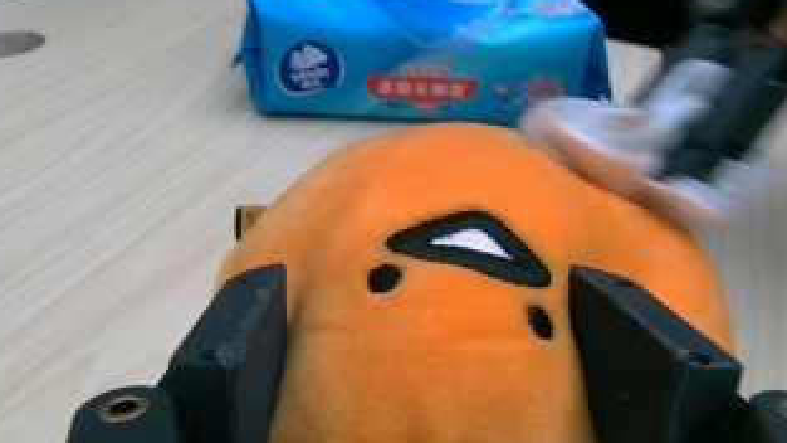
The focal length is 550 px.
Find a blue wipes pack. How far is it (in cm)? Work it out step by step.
Pixel: (423, 44)
Edges: (240, 46), (604, 46)
Apparent size = 604 - 240 = 364 px
Actual size ≈ 19.6 cm
Depth = focal length × actual size / apparent size = 550 × 19.6 / 364 = 29.6 cm
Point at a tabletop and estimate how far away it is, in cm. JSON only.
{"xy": [6, 220], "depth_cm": 23.8}
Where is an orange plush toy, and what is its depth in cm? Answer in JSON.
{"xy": [461, 346], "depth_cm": 8.1}
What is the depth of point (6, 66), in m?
0.348
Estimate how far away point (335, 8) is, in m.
0.277
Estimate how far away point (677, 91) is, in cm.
12.8
